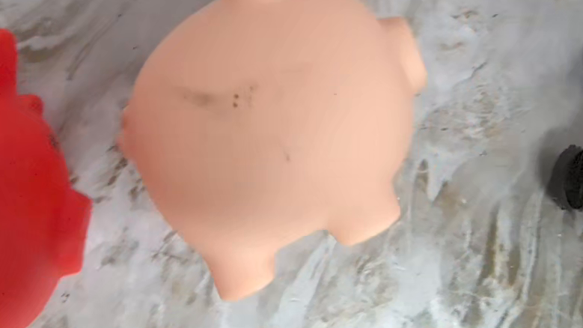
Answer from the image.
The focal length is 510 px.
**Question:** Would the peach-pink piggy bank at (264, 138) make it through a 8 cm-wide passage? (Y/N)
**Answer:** N

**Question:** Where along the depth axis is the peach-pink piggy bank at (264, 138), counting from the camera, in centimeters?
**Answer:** The camera is 16.8 cm from the peach-pink piggy bank at (264, 138).

